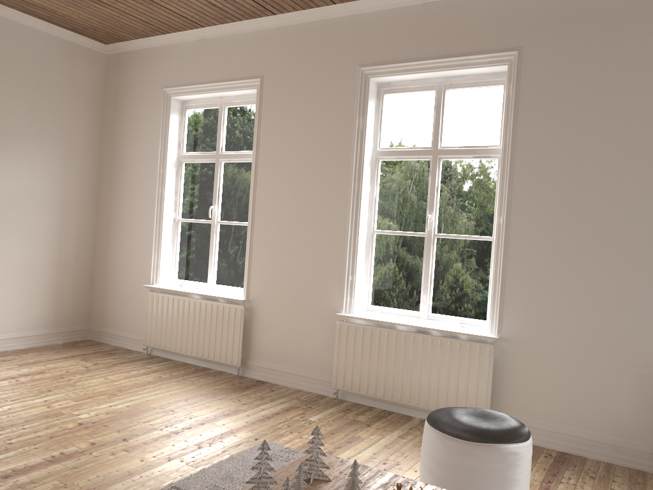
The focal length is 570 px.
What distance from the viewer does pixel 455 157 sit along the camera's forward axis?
421 centimetres

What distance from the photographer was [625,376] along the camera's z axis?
11.3 feet

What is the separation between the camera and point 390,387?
4.14 m

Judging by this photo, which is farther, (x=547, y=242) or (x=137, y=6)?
(x=137, y=6)

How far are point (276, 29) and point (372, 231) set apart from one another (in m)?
1.94

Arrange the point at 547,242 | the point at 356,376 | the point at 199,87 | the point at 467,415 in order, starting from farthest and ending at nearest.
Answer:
the point at 199,87 > the point at 356,376 > the point at 547,242 > the point at 467,415

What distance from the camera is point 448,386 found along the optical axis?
392cm

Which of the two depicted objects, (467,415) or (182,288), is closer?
(467,415)

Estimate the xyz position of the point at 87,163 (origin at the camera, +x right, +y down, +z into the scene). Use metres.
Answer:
(-2.48, -0.84, 5.87)

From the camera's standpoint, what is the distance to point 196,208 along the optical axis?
5.56m

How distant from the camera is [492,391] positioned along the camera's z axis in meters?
3.84

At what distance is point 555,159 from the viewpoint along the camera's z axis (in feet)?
12.0

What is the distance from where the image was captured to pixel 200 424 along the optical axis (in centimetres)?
363

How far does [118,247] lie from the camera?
19.1 feet

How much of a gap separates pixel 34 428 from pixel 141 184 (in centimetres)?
286

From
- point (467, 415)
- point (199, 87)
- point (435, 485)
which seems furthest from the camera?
point (199, 87)

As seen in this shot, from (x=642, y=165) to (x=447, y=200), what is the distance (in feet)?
4.30

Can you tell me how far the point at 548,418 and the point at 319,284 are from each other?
192 centimetres

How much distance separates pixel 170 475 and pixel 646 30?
146 inches

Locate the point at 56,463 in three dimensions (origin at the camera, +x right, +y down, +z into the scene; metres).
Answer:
(-1.39, 1.12, 2.91)

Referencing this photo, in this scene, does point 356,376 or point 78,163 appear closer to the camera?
point 356,376

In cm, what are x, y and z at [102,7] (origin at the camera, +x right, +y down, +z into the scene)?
(-192, -204, 487)

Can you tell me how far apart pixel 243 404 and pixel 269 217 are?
1.58m
